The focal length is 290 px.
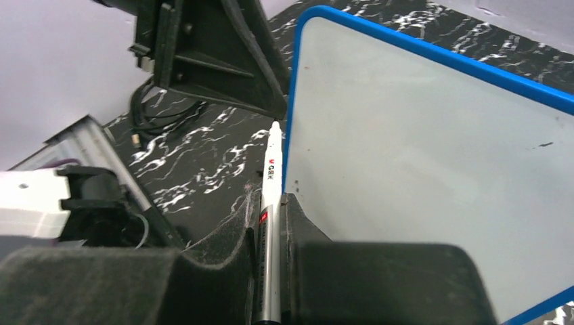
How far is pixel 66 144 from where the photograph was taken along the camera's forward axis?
58.1cm

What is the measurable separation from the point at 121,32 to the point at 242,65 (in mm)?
487

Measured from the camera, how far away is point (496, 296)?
0.190 metres

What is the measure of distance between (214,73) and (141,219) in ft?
1.070

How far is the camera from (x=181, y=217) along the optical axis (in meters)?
0.458

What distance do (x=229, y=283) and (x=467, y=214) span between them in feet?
0.578

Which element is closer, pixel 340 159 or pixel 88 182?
pixel 340 159

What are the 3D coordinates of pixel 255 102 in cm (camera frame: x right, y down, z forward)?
(-2.2, -4.4, 20.6)

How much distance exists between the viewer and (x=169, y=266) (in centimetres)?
3.3

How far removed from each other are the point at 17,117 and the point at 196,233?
40.0 cm

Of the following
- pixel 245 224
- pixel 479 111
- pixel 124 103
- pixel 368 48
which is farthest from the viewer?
pixel 124 103

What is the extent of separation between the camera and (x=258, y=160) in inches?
19.34

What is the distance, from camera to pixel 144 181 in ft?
1.651

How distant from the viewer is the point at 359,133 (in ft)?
0.667

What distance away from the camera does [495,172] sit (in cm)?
15.2

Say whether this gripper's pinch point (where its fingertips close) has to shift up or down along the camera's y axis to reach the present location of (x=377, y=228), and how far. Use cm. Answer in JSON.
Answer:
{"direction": "down", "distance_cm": 3.3}

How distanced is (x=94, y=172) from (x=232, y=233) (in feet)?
1.134

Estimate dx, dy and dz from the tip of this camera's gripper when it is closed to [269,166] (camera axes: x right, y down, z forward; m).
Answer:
(-0.002, -0.017, 0.007)

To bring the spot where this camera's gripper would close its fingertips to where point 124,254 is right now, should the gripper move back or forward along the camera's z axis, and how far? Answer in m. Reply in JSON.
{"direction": "back", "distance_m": 0.116}

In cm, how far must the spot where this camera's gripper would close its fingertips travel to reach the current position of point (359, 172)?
9.6

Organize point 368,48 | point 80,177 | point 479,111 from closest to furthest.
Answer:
point 479,111 → point 368,48 → point 80,177

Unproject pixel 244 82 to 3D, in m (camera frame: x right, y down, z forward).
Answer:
(-0.029, -0.056, 0.197)

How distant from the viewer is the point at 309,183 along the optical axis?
26.9cm

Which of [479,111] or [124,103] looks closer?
[479,111]

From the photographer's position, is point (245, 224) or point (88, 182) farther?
point (88, 182)

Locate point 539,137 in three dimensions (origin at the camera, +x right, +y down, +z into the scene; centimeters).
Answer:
(11.3, -1.3, 13.0)

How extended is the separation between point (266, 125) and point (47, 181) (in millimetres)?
320
